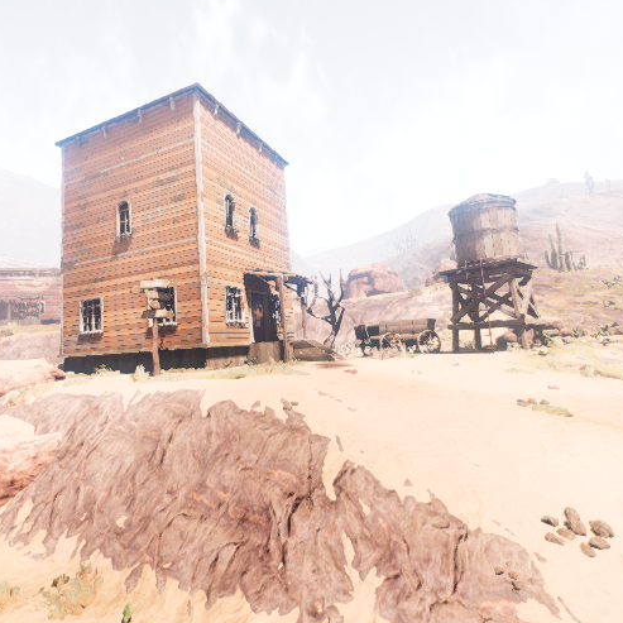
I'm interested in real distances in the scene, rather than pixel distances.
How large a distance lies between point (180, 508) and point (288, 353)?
10534 millimetres

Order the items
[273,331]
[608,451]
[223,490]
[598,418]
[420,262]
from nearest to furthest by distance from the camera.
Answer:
[223,490] → [608,451] → [598,418] → [273,331] → [420,262]

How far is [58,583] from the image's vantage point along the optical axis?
5.58 metres

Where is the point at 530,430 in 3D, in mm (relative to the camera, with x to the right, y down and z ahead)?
(4032, 2188, 8096)

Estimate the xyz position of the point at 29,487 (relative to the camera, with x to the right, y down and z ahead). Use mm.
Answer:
(-5707, 3531, 7888)

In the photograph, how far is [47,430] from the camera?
9.13 metres

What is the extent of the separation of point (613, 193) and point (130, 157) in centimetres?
8819

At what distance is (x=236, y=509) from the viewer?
5885 mm

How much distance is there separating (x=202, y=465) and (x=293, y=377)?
3.90 m

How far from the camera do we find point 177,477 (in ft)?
22.0

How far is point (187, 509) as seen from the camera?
6.16 metres

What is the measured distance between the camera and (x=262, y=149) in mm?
20400

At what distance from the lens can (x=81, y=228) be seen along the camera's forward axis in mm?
17402

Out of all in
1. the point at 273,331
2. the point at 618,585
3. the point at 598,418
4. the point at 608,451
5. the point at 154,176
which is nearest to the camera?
the point at 618,585

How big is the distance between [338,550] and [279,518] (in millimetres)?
918

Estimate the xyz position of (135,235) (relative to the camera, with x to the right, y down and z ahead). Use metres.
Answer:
(-7.36, -3.18, 16.11)

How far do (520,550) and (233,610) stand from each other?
3.20m

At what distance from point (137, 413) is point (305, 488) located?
173 inches

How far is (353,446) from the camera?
636 cm

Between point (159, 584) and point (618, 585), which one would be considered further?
point (159, 584)

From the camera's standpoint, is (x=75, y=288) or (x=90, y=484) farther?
(x=75, y=288)

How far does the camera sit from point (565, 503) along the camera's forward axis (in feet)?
18.1
